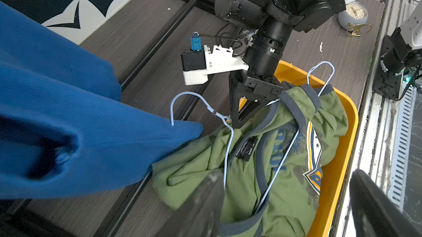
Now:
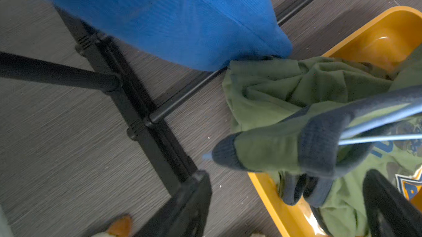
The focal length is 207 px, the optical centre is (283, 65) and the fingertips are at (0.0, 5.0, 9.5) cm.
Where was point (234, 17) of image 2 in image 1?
[133, 140]
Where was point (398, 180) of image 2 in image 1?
[306, 177]
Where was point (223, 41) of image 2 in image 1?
[135, 157]
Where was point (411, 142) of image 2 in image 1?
[293, 147]
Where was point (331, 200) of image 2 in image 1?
[266, 222]
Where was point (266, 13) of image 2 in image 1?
[156, 124]
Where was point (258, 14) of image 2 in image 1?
[150, 128]
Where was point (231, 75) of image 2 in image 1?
[154, 176]
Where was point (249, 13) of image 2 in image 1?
[143, 131]
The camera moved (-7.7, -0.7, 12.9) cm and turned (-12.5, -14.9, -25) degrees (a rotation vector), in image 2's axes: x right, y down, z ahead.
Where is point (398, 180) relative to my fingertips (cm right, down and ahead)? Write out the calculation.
In image 1: (306, 177)
Lens distortion: small
Without the rotation = (306, 177) rotated by (12.5, 14.9, 25) degrees = (318, 138)
Disparity in x = 318 - 398 = -80 px
Pixels from centre = 318 - 283 = 35 px
Depth = (focal length · move right - pixels from centre · move ahead) / disparity = (207 · (-7.7) - 35 · 12.9) / (-80) = (-1593.9 - 451.5) / (-80) = -2045.4 / (-80) = 25.6 cm
Right of the camera ≈ 14.3 cm
Down from the camera ≈ 13.4 cm
Offset = (right, down, depth) - fingertips = (14.3, 13.4, 25.6) - (0.0, 5.0, 9.5) = (14.3, 8.4, 16.1) cm
If I closed now, would that point be between the fingertips? no
